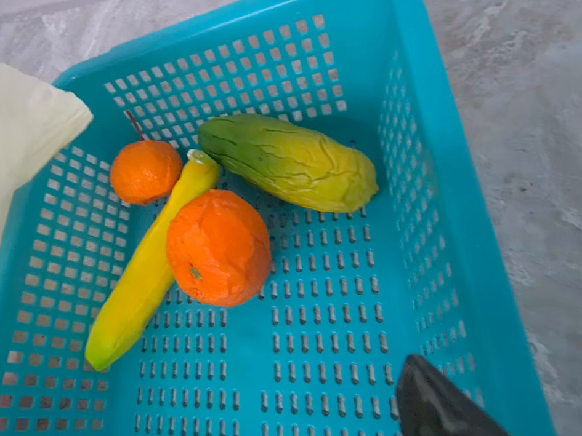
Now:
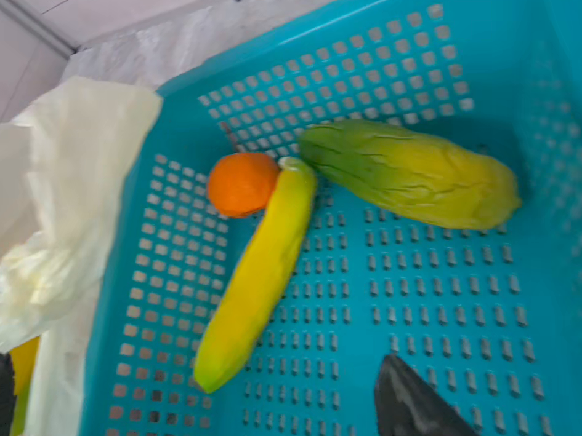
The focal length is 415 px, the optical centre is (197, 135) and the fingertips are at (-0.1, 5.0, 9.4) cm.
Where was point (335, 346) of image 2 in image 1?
[225, 322]
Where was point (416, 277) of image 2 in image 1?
[295, 256]
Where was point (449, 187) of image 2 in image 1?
[323, 175]
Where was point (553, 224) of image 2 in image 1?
[400, 206]
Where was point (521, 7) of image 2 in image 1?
[382, 24]
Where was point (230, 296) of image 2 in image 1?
[127, 279]
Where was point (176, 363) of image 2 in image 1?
[72, 349]
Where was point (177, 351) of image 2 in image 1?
[74, 337]
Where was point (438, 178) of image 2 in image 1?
[315, 166]
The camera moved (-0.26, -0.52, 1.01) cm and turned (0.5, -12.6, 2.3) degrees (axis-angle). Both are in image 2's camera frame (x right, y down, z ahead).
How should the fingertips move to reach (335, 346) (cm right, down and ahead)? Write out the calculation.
Match in image 1: (225, 322)
Lens distortion: small
Without the rotation = (225, 322) rotated by (-0.5, 12.6, -2.3) degrees = (328, 331)
Shift in y = 331 - 346 = -15 px
Pixels from centre = 331 - 135 = 196 px
Depth = (focal length · move down - pixels from centre · move ahead) / shift = (415 · (-0.52) - 196 · 1.01) / (-15) = (-215.8 - 197.96) / (-15) = -413.76 / (-15) = 27.6 cm
Right of the camera ≈ 9.2 cm
Down from the camera ≈ 13.1 cm
From the fingertips = (right, down, depth) - fingertips = (9.2, 13.1, 27.6) - (-0.1, 5.0, 9.4) = (9.3, 8.1, 18.2) cm
Would closing now pinch that exact spot? no
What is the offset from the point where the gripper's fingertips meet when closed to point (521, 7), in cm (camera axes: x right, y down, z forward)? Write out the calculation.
Match in image 1: (382, 24)
Lens distortion: small, but non-square pixels can throw off triangulation
Estimated depth ≈ 19.1 cm
Right of the camera ≈ 15.0 cm
Down from the camera ≈ -5.6 cm
From the fingertips = (right, down, depth) - fingertips = (15.0, -5.6, 19.1) - (-0.1, 5.0, 9.4) = (15.1, -10.6, 9.7) cm
Would closing now pinch that exact spot? no
